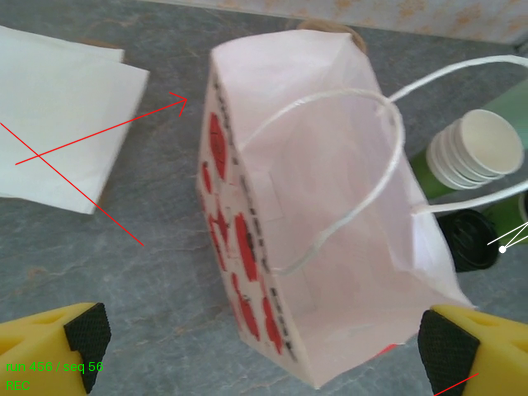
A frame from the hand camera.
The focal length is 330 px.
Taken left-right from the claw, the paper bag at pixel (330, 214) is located 7 centimetres to the right.
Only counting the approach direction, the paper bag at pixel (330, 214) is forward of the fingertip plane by 23 centimetres.
